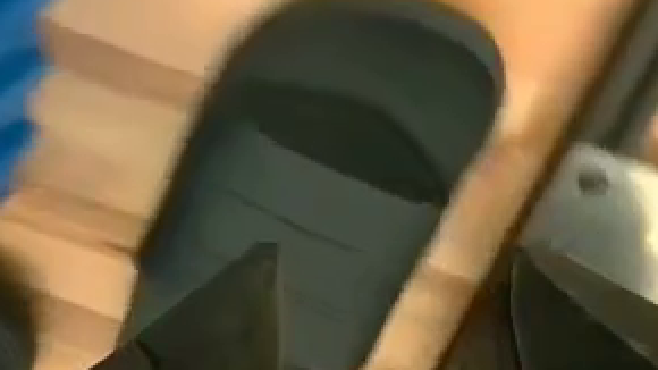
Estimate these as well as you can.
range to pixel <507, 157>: 269 millimeters
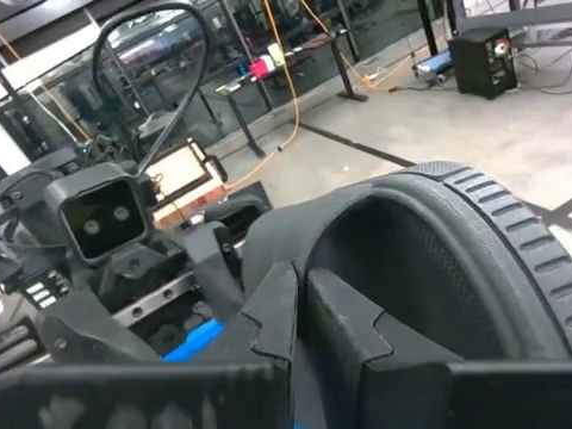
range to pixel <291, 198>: 3283 millimeters
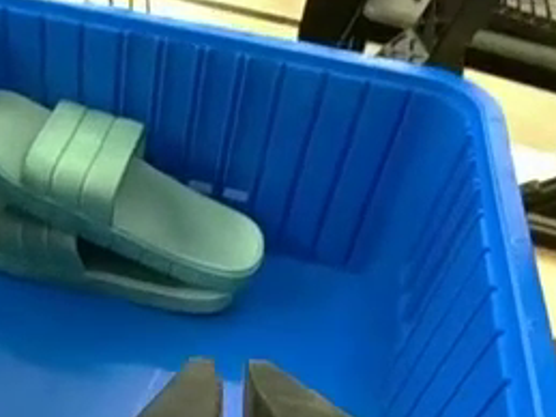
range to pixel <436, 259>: 514 millimeters
